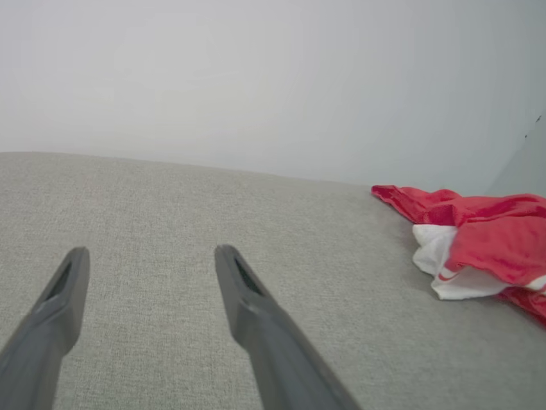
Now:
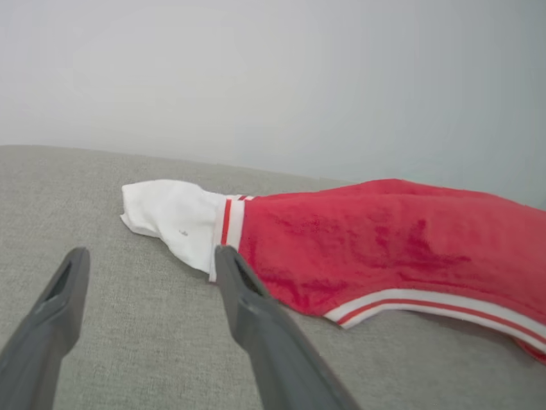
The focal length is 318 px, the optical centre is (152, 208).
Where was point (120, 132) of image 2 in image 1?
[112, 138]
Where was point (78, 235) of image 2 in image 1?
[88, 228]
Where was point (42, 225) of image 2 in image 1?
[55, 221]
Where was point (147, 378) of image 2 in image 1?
[158, 336]
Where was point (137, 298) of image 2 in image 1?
[144, 277]
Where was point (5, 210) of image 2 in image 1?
[19, 209]
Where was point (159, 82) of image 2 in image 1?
[148, 92]
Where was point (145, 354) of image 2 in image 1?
[154, 318]
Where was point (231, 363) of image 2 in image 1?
[223, 323]
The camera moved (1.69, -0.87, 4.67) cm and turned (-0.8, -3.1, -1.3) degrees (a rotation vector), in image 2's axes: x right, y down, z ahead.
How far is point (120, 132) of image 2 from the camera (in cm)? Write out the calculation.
Same point in image 1: (112, 138)
Lens distortion: small
Corrected for the turn = (112, 138) rotated by (0.8, 3.1, 1.3) degrees = (131, 133)
Disparity in x = 131 - 120 = 11 px
Pixels from centre = 131 - 152 = -21 px
Depth = (focal length · move right - pixels from centre · move ahead) / disparity = (318 · 1.69 - (-21) · 4.67) / 11 = (537.42 - (-98.07)) / 11 = 635.49 / 11 = 57.8 cm
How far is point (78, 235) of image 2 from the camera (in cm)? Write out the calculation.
Same point in image 1: (88, 228)
Lens distortion: small
Corrected for the turn = (88, 228) rotated by (0.8, 3.1, 1.3) degrees = (105, 222)
Disparity in x = 105 - 78 = 27 px
Pixels from centre = 105 - 152 = -47 px
Depth = (focal length · move right - pixels from centre · move ahead) / disparity = (318 · 1.69 - (-47) · 4.67) / 27 = (537.42 - (-219.49)) / 27 = 756.91 / 27 = 28.0 cm
